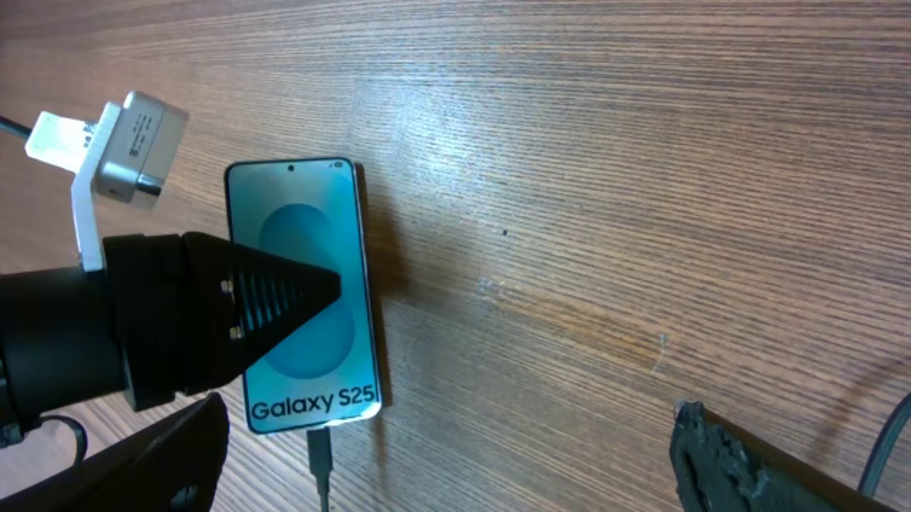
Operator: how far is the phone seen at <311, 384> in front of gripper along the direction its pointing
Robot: 11.7 cm
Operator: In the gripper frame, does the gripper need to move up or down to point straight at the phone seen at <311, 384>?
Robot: Down
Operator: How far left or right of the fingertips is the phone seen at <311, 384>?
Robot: Left 7.3 cm
